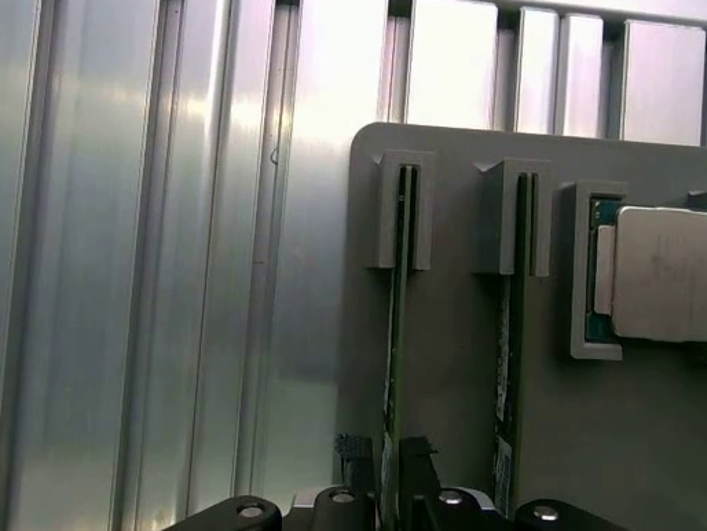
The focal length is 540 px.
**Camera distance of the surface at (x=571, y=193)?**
~178 millimeters

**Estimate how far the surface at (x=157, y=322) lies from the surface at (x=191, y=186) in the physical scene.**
~47 millimeters

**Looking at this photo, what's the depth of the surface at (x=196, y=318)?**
~184 millimeters

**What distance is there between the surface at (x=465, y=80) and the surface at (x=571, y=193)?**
~54 millimeters

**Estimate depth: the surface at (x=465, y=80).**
~190 millimeters

